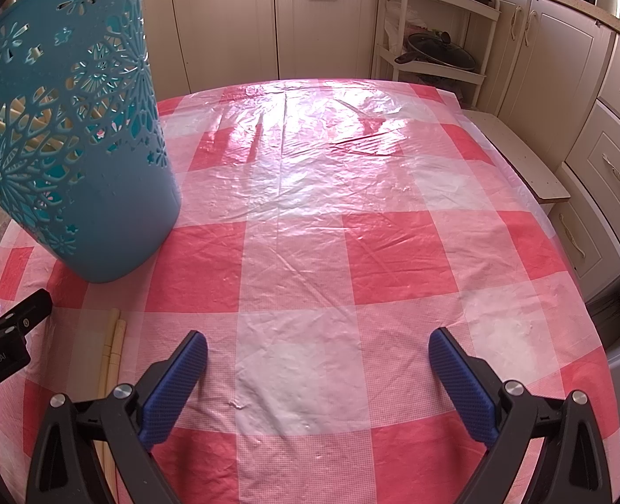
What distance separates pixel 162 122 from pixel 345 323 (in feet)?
0.899

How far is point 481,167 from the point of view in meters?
0.181

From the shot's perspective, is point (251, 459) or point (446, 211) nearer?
point (251, 459)

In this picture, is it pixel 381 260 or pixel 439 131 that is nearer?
pixel 381 260

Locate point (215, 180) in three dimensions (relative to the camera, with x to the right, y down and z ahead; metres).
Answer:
(-0.066, -0.050, 0.176)

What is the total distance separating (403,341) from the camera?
110 mm

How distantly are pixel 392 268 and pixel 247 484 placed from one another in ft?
0.399

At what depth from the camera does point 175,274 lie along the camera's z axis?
13.4cm

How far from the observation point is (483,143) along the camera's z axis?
0.210 metres

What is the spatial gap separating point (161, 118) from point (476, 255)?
0.321m

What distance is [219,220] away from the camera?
0.155 meters

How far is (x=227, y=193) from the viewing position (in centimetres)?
16.8

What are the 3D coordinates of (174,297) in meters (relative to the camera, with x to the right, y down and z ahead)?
(-0.070, 0.023, 0.127)

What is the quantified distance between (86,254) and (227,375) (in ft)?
0.323

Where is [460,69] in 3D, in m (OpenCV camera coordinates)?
(0.484, -0.606, 0.634)

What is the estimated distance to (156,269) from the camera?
136 millimetres

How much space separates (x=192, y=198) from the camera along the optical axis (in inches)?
6.59

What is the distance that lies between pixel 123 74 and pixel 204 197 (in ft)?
0.333

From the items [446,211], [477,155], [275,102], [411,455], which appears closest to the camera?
[411,455]

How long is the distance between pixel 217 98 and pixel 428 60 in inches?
29.60

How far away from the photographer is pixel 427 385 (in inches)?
3.83

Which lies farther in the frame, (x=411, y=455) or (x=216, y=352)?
(x=216, y=352)

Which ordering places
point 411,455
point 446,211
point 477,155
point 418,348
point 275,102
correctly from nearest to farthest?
point 411,455
point 418,348
point 446,211
point 477,155
point 275,102
